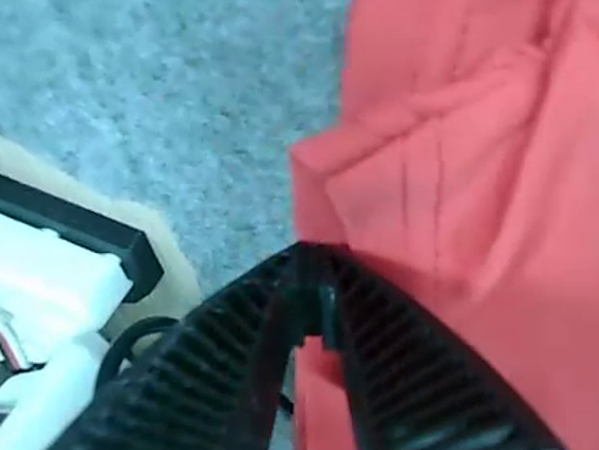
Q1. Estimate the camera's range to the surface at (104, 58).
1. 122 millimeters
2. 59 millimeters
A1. 1

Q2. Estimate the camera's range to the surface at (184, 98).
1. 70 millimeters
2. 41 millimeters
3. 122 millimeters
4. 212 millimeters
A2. 3

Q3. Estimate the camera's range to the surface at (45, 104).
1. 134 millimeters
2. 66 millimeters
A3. 1

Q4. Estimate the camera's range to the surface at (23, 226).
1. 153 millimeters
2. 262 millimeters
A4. 1

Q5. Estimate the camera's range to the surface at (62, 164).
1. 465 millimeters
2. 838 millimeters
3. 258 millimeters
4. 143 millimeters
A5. 4

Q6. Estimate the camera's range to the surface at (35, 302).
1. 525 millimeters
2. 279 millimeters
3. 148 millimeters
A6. 3

